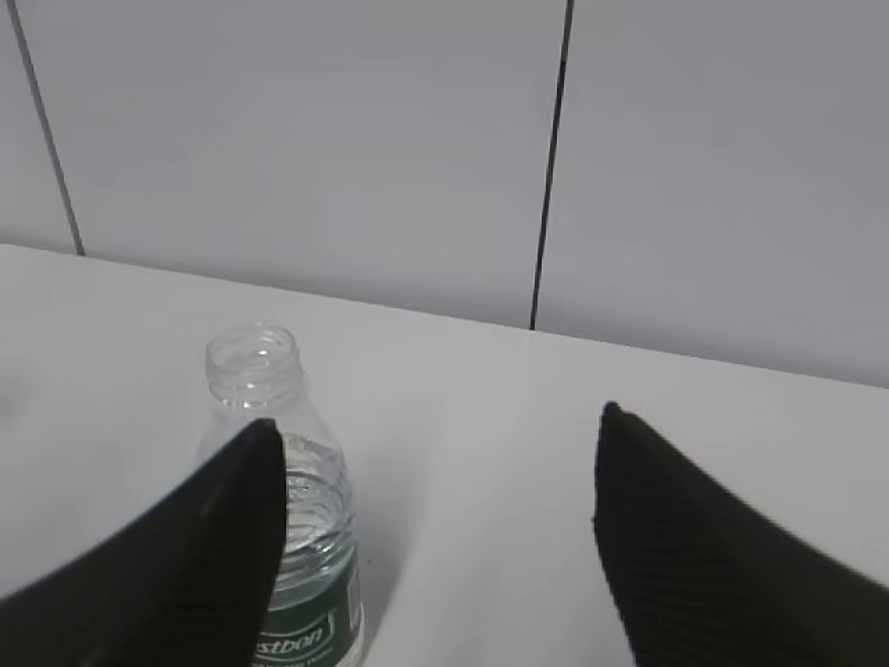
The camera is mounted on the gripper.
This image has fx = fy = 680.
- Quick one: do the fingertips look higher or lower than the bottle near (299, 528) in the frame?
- The fingertips are higher in the frame.
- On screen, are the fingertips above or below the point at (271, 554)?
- The fingertips appear above the point at (271, 554) in the photo.
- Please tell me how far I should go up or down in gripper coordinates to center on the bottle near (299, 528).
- It's 103 millimeters down in the gripper's frame.
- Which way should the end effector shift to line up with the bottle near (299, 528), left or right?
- For the bottle near (299, 528), it's left.
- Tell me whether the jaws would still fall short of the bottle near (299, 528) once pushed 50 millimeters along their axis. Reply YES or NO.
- YES.
